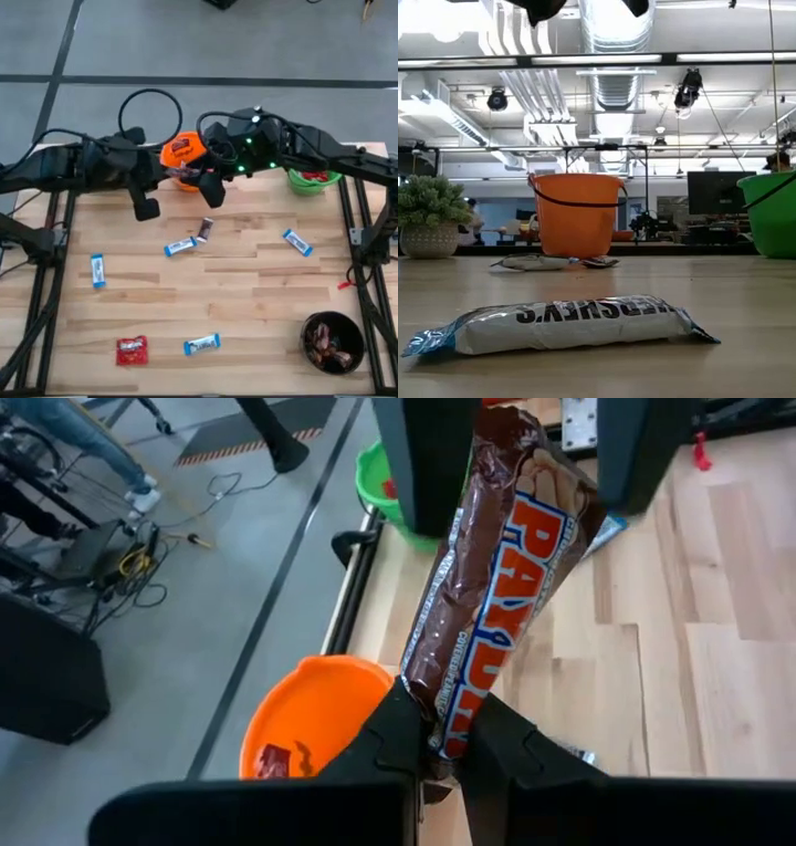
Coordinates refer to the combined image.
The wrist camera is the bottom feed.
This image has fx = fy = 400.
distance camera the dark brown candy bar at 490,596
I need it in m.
0.078 m
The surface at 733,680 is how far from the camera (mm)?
383 mm
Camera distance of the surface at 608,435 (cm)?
6.9 cm
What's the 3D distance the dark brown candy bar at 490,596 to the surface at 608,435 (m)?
0.034 m
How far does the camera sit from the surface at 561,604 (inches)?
19.4 in
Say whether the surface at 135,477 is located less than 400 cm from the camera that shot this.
Yes
